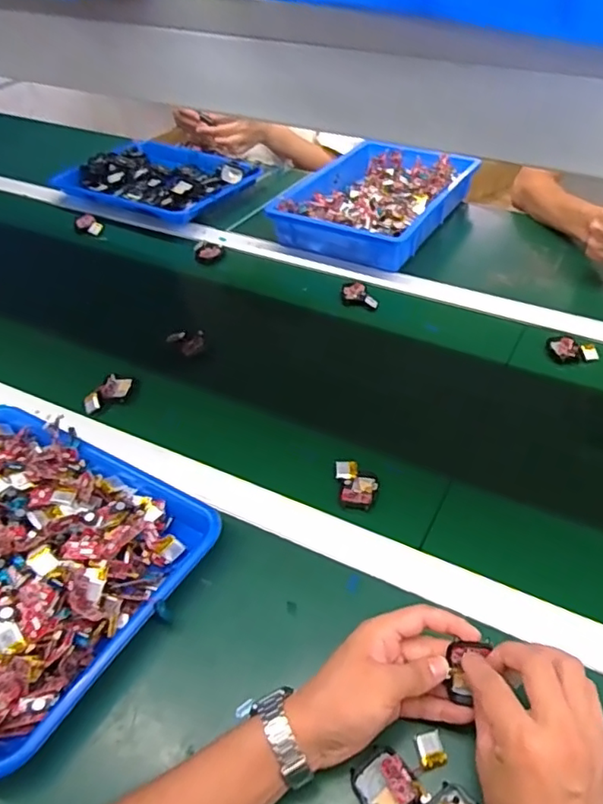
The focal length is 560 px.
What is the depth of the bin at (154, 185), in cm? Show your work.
Opposite edges: (50, 183), (261, 170)
Actual span ≈ 41.0 cm
Span in the image = √((261 - 50)² + (183 - 170)²) = 211 px
Distance from the camera = focal length × actual span / span in the image = 560 × 41.0 / 211 = 108.8 cm
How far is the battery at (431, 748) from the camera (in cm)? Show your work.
Opposite edges: (425, 732), (435, 768)
Actual span ≈ 2.8 cm
Span in the image = √((435 - 425)² + (768 - 732)²) = 37 px
Distance from the camera = focal length × actual span / span in the image = 560 × 2.8 / 37 = 42.4 cm
